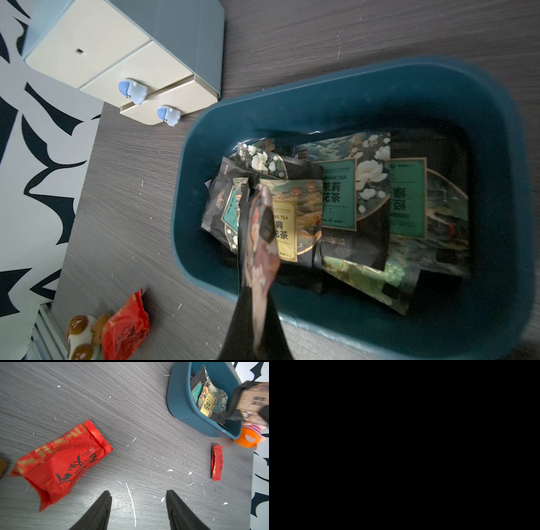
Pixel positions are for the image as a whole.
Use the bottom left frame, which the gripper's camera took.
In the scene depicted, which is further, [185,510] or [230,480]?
[230,480]

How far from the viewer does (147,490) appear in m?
0.187

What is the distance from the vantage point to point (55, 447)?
10.5 cm

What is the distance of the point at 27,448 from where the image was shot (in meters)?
0.112

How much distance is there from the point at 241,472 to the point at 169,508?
0.559 meters

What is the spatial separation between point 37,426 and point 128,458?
131mm

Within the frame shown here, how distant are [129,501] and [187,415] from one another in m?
0.194

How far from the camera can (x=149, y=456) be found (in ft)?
0.637

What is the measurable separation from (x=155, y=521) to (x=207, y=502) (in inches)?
7.84

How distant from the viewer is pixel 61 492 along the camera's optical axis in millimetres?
102

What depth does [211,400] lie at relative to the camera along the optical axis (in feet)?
0.743

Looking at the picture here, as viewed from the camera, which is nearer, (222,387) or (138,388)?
(138,388)

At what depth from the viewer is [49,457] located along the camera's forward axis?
0.101 metres

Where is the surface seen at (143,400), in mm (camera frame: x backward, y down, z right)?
(-193, -81, 15)

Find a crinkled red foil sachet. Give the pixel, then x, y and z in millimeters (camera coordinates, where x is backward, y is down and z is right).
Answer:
(62,463), at (-106, 22, -83)

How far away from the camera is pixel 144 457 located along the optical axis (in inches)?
7.39

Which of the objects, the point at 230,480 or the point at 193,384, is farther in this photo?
the point at 230,480

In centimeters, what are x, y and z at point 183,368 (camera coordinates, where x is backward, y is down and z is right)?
(-17.8, -13.3, 8.9)
